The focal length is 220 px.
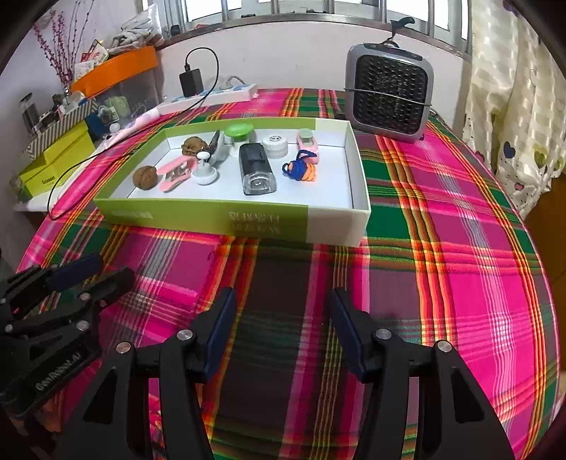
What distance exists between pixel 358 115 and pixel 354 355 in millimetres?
274

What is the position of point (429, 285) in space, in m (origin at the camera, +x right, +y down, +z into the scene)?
(0.102, 0.033, 0.123)

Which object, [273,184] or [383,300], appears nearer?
[383,300]

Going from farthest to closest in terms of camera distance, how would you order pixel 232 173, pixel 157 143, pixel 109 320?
pixel 157 143 > pixel 232 173 > pixel 109 320

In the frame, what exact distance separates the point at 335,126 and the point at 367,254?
0.152 metres

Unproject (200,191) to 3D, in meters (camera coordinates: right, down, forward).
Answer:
(-0.078, -0.043, 0.194)

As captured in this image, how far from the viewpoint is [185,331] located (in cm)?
7.4

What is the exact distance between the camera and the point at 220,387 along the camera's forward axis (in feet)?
0.306

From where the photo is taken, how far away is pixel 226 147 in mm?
223

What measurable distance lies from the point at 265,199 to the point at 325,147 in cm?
10.7

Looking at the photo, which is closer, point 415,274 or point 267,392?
point 267,392

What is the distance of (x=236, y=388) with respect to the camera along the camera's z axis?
0.307 feet

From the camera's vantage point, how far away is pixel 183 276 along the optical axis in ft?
0.456

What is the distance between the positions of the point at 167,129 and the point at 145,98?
0.426m

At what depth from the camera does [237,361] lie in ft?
0.340

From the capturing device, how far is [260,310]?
123mm

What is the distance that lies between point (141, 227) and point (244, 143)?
13.7cm

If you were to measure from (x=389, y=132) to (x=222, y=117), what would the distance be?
0.264 m

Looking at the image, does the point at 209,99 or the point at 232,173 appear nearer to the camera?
the point at 232,173

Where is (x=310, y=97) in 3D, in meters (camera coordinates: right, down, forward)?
(0.059, -0.294, 0.388)

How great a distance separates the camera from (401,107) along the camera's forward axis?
0.207 metres

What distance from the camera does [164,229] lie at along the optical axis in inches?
6.48

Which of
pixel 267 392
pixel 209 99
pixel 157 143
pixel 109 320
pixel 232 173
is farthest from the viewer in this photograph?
pixel 209 99
